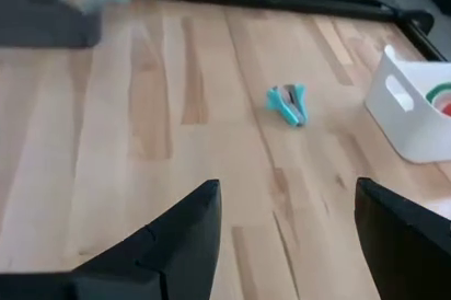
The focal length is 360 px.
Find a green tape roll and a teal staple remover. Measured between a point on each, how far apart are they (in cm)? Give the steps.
Green tape roll: at (444, 87), depth ≈ 43.2 cm
Teal staple remover: at (287, 95), depth ≈ 43.8 cm
Gap in the image plane ≈ 19.2 cm
Depth gap = 43.8 - 43.2 = 0.6 cm
Straight-line distance = √(gap in the image plane² + depth gap²) = √(19.2² + 0.6²) = 19.2 cm
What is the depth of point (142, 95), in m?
0.404
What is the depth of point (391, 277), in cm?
8.4
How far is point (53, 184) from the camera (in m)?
0.305
